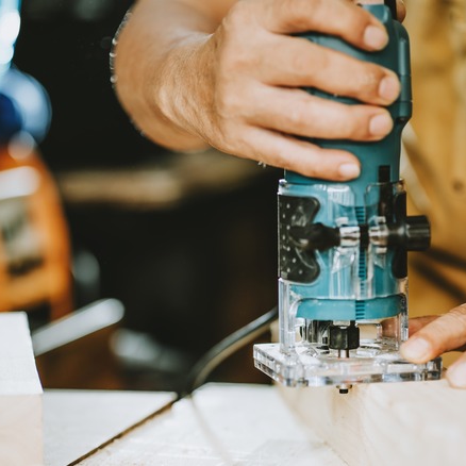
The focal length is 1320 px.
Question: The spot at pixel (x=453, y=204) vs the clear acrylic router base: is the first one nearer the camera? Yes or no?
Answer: No

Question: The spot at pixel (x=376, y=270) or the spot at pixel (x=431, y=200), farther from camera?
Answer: It's the spot at pixel (x=431, y=200).

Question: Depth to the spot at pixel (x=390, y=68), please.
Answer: 68.6 centimetres.

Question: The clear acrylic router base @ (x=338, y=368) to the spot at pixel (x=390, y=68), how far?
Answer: It's about 16.2 centimetres.

